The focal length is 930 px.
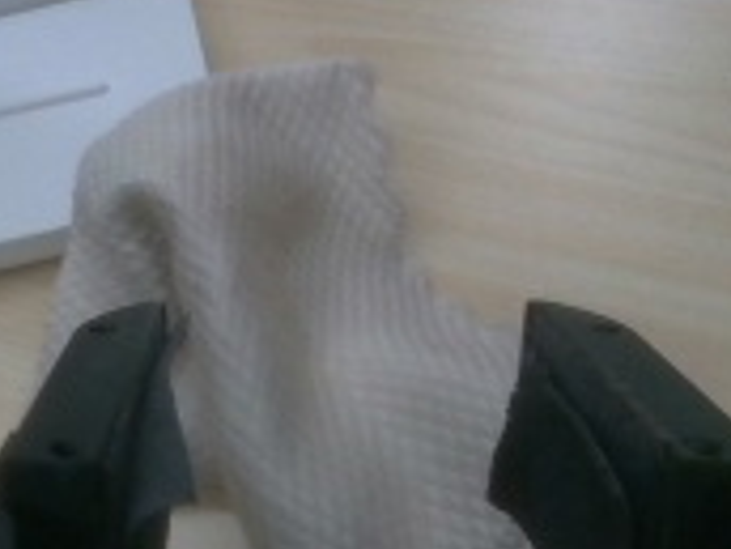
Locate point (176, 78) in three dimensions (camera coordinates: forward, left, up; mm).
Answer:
(215, 45, 46)

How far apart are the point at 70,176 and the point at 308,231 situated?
5.8 cm

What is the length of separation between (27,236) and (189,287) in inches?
2.34

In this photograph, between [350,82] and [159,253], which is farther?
[350,82]

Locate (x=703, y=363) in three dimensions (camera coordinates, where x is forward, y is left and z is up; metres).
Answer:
(0.174, -0.060, -0.016)

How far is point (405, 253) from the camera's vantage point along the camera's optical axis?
194 mm

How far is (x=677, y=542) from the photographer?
0.072 meters

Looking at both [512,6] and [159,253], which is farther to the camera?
[512,6]

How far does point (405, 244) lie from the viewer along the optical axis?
0.196 m

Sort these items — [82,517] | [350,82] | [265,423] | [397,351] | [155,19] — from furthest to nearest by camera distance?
1. [155,19]
2. [350,82]
3. [397,351]
4. [265,423]
5. [82,517]

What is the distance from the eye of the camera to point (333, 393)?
0.528 feet

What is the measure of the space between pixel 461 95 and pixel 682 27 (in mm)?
57

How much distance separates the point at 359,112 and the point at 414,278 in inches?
1.41

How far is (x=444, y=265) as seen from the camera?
19.2 centimetres

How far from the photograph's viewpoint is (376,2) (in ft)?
0.831

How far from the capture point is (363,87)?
7.60 inches

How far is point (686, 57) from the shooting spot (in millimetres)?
229

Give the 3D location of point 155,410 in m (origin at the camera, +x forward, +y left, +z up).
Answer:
(0.085, 0.020, -0.013)

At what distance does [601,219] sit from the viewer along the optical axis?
0.650 feet

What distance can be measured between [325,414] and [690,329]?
2.82 inches

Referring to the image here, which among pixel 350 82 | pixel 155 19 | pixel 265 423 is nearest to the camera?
pixel 265 423

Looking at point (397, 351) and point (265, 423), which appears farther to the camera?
point (397, 351)

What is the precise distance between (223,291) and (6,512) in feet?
0.271
